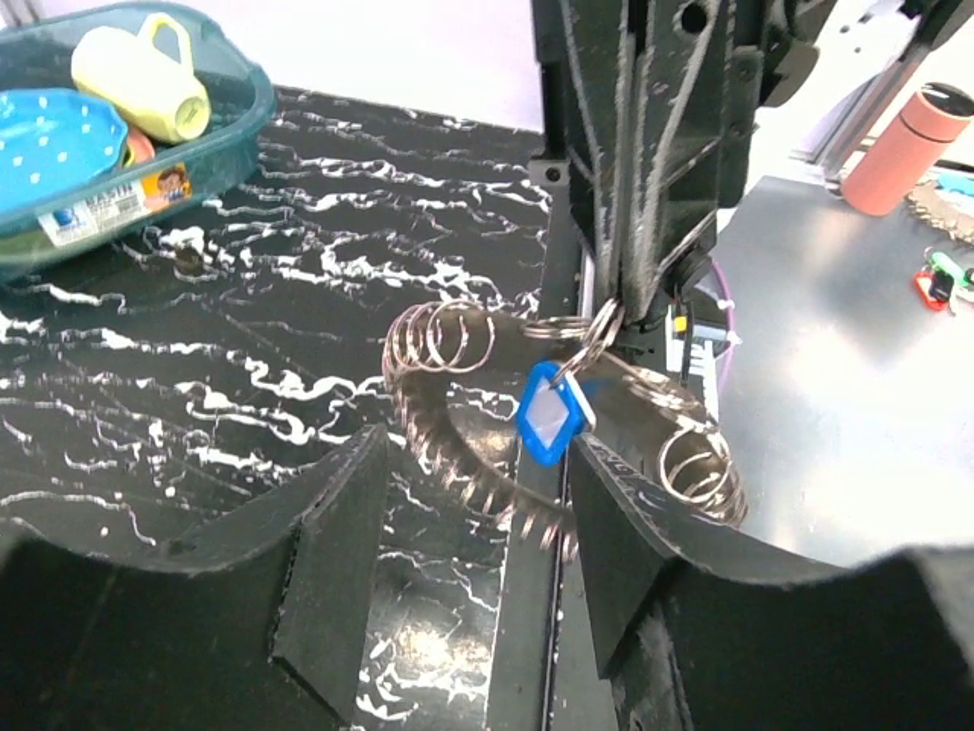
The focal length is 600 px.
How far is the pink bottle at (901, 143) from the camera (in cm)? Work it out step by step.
True span: about 6.1 cm
Endpoints: (886, 130), (928, 167)
Span in pixels = sqrt((928 - 886)^2 + (167 - 130)^2) = 56 px
Depth = focal length * true span / span in pixels = 600 * 6.1 / 56 = 65.4 cm
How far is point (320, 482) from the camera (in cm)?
10.5
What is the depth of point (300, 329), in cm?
52.8
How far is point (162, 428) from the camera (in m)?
0.47
